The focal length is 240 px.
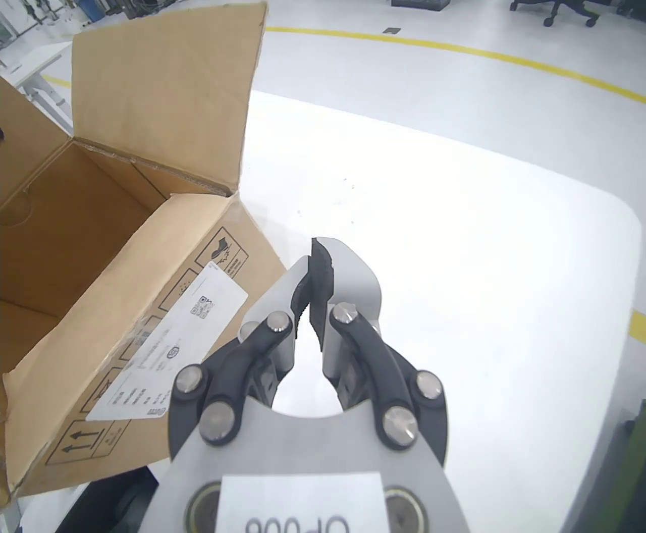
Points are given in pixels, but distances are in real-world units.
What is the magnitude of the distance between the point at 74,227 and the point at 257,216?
25.6 centimetres

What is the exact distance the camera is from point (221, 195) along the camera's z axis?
0.187 m

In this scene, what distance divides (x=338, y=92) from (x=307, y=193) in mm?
1541

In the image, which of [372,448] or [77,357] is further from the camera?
[77,357]

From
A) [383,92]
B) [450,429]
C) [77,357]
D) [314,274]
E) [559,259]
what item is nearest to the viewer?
[314,274]

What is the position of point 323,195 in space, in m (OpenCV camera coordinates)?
(0.020, -0.103, 0.373)

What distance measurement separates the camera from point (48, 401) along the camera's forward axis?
0.456ft

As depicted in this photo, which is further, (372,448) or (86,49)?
(86,49)

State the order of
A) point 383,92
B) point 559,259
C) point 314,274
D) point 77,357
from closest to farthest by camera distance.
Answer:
1. point 314,274
2. point 77,357
3. point 559,259
4. point 383,92

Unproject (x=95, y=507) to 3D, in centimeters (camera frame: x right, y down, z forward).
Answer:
(-48.4, 55.4, 49.1)

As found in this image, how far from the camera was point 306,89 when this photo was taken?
161.4 cm

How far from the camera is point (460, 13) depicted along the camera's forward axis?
176.4cm

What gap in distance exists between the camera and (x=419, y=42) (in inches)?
65.01

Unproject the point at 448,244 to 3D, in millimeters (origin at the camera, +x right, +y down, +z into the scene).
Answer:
(175, -22, 298)

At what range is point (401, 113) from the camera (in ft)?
4.407

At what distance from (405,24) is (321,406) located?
271.4 cm

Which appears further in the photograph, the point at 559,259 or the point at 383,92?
the point at 383,92

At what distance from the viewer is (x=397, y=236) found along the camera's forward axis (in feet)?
1.041

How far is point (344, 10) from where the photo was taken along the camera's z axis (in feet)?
6.969

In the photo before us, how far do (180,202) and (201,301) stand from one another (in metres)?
0.086

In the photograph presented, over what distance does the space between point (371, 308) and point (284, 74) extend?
221.3 cm

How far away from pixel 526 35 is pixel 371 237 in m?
2.490

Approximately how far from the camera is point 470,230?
29.9 centimetres
